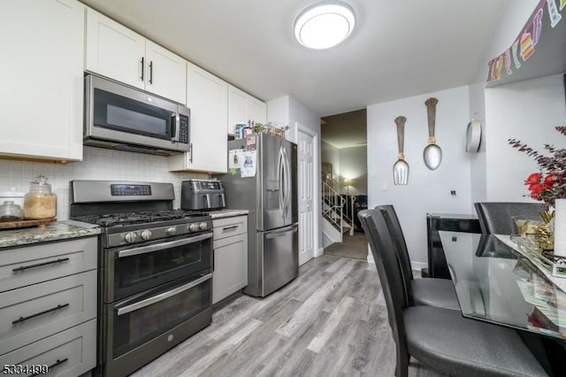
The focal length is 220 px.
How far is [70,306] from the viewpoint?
118cm

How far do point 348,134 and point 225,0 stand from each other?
213 inches

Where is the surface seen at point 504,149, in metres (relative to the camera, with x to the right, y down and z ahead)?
(1.94, -0.34, 1.95)

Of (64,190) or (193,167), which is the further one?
(193,167)

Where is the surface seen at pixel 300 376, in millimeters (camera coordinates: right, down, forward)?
(103, 1121, 1330)

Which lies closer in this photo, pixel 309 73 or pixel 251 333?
pixel 251 333

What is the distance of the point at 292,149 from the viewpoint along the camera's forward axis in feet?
9.38

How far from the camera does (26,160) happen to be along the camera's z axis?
4.89 ft

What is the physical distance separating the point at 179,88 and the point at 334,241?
415cm

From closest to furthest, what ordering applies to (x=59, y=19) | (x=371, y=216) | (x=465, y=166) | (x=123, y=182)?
1. (x=371, y=216)
2. (x=59, y=19)
3. (x=123, y=182)
4. (x=465, y=166)

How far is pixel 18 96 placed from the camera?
1281 millimetres

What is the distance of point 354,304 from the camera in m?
2.17

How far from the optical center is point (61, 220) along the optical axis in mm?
1604

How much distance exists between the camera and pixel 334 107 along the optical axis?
3.74 m

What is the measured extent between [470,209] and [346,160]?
5.66 meters

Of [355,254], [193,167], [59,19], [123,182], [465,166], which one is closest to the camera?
[59,19]

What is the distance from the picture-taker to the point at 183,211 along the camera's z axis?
219cm

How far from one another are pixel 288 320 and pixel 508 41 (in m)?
2.80

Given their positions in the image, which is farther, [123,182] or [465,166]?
[465,166]

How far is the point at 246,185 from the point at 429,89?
283 centimetres

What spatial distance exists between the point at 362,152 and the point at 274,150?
637 centimetres

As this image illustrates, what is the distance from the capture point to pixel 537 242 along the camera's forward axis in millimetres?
1081

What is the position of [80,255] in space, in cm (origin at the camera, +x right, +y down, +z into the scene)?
(-111, 37, 122)
